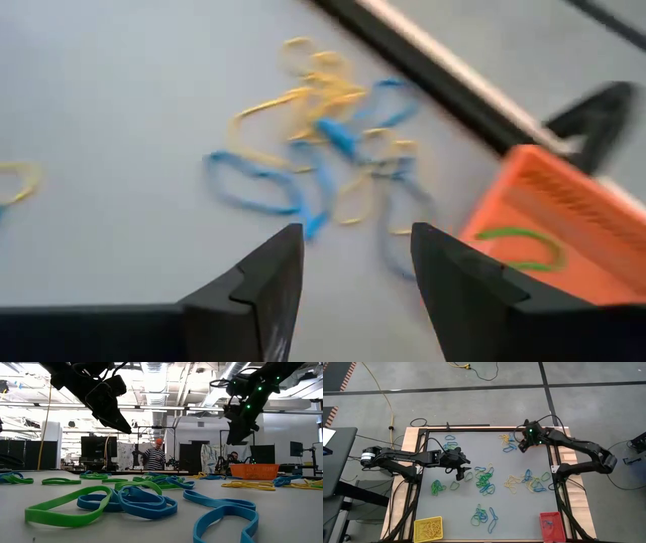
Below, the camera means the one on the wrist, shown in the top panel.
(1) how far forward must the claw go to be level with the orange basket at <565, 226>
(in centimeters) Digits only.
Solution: 10.5
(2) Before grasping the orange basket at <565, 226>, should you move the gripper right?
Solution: Yes.
